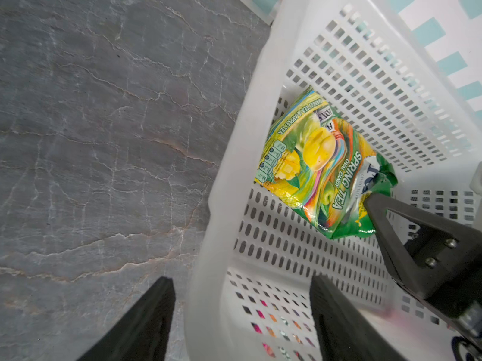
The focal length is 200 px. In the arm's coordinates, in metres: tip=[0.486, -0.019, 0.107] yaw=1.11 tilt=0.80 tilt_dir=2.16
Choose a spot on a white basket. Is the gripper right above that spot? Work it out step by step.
White basket: at (342, 48)
Going straight down, the gripper lands at: (191, 257)
Offset right in the picture ≈ 0.116 m
Offset up in the picture ≈ 0.179 m
Picture right, in the arm's axes = (cos(yaw), sin(yaw)) = (cos(1.11), sin(1.11)) = (0.445, 0.896)
Picture up, in the arm's axes = (-sin(yaw), cos(yaw)) = (-0.896, 0.445)
Move = offset right · picture right + offset up · picture up = 0.116 · (0.445, 0.896) + 0.179 · (-0.896, 0.445) = (-0.109, 0.184) m
Goal = tip + move = (0.486, -0.019) + (-0.109, 0.184) = (0.377, 0.165) m
Length of the move = √((-0.109)² + 0.184²) = 0.214 m
Lined up (within 0.02 m)? 0.214 ≥ 0.02, so no
